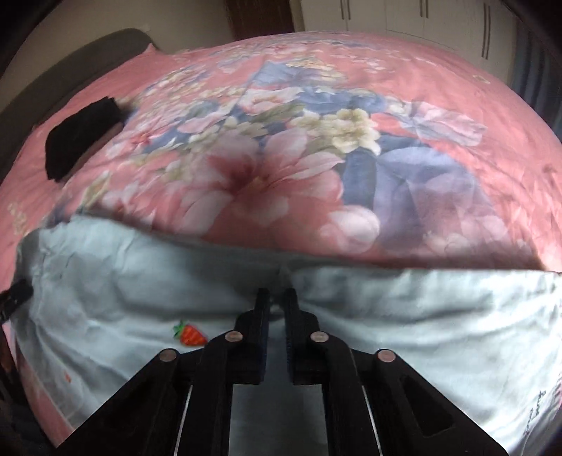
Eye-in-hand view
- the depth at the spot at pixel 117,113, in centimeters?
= 32.3
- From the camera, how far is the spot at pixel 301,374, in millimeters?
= 64
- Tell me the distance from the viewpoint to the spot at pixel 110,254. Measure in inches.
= 5.5
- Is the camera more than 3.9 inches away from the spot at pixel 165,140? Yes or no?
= yes
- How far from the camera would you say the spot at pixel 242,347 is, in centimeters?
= 7.2
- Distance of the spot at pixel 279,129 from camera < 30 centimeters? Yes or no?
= yes
